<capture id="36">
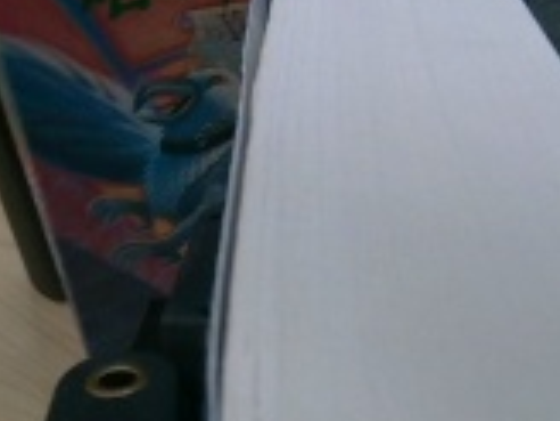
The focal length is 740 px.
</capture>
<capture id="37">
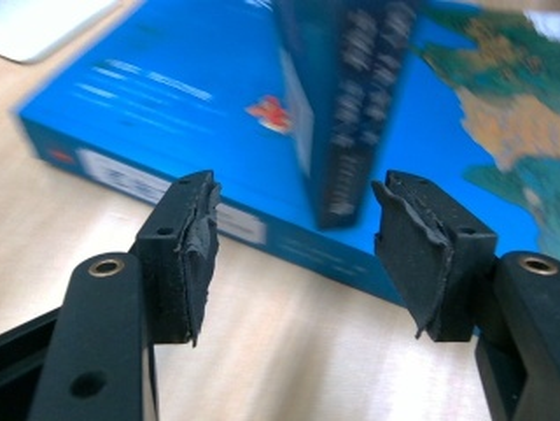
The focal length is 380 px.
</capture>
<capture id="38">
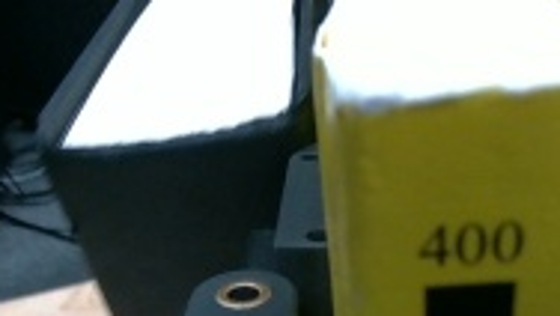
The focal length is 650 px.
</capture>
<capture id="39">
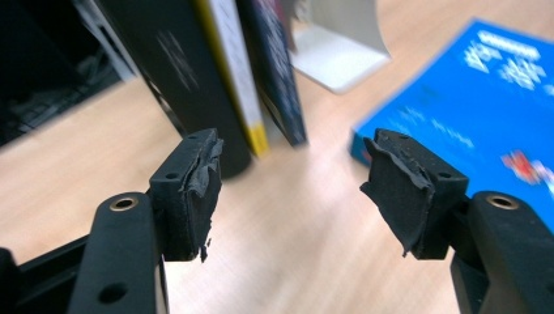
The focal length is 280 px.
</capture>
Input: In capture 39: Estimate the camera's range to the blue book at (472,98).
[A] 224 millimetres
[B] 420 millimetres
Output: A
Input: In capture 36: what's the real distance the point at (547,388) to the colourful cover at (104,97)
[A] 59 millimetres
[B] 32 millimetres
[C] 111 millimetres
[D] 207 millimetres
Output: D
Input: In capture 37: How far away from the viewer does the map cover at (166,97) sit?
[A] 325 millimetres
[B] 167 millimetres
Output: B
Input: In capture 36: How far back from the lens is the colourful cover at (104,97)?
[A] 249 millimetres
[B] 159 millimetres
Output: A
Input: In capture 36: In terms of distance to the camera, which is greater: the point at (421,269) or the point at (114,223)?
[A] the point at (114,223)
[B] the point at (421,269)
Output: A
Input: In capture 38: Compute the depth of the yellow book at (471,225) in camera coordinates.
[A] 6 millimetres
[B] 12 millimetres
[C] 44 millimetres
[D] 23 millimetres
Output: C
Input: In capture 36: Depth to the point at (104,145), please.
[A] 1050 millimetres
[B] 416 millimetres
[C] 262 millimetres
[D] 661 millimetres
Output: C
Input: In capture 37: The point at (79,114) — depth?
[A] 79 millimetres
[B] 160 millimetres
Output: B
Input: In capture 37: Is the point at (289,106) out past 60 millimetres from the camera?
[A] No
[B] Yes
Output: B
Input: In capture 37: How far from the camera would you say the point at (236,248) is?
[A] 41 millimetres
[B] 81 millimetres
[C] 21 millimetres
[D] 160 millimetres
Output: D
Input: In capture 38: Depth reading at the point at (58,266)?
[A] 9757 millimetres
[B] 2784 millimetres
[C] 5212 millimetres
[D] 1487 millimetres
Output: D
